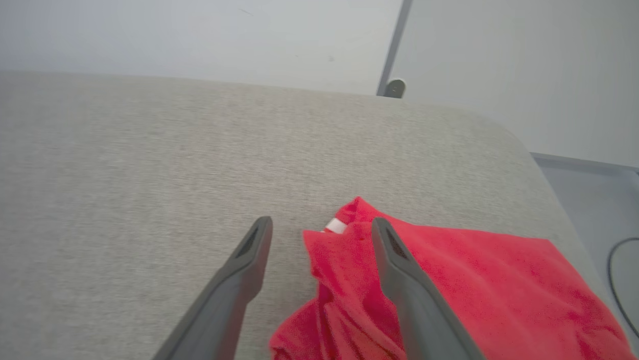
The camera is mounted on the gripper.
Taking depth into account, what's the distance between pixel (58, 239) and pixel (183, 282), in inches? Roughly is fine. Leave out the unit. 4
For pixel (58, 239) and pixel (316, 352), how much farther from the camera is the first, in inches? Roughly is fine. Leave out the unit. 2
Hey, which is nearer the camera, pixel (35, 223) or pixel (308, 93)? pixel (35, 223)
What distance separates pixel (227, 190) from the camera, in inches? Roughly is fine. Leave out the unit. 9
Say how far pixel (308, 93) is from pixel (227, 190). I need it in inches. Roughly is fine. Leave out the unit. 7
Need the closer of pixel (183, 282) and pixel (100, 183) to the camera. pixel (183, 282)
